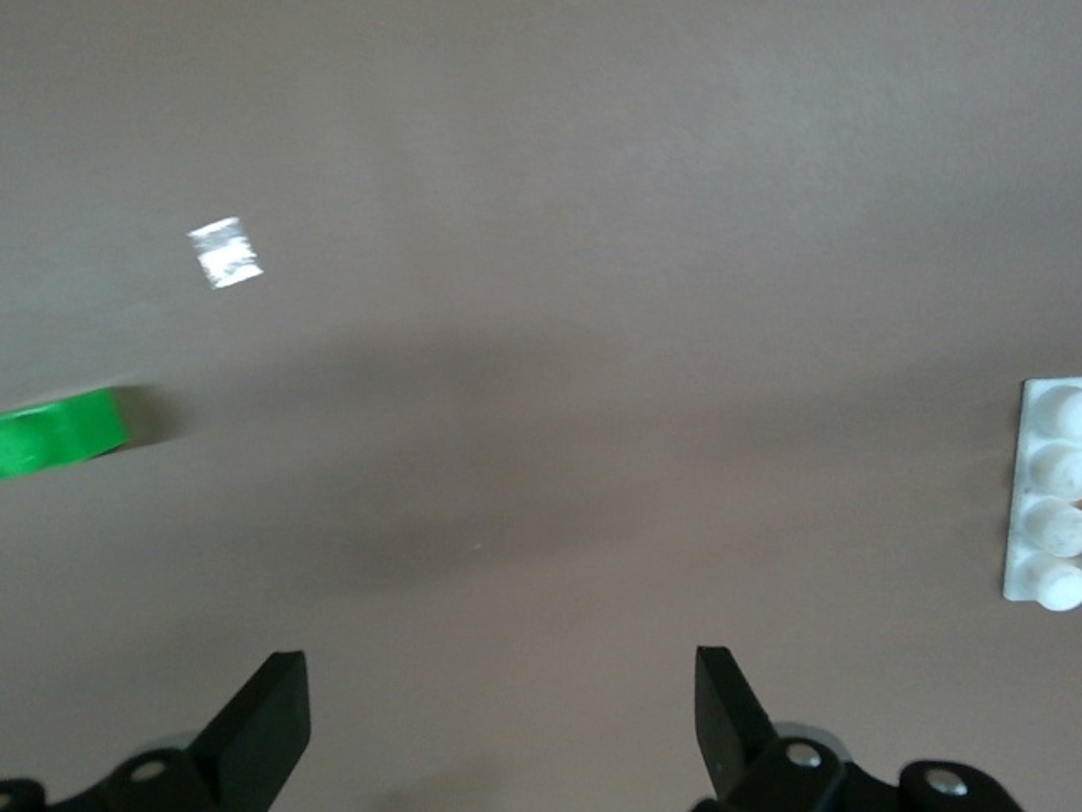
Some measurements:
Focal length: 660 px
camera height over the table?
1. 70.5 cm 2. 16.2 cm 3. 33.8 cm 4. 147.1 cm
3
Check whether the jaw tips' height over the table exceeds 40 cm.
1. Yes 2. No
2
